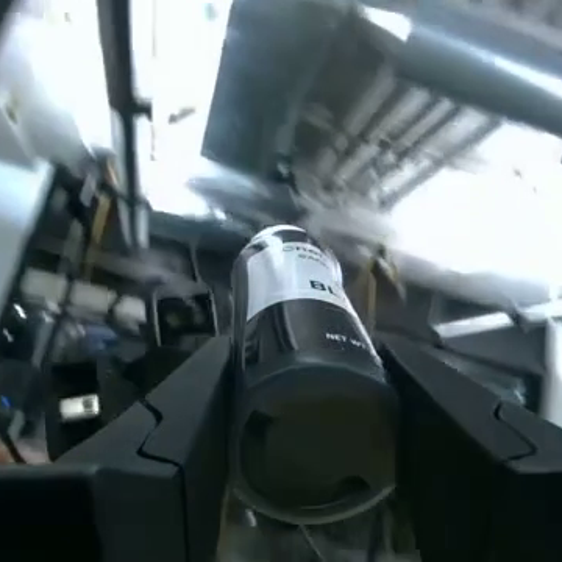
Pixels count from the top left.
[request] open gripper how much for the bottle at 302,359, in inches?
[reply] 1.0 in
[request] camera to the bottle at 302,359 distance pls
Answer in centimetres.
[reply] 8.1 cm
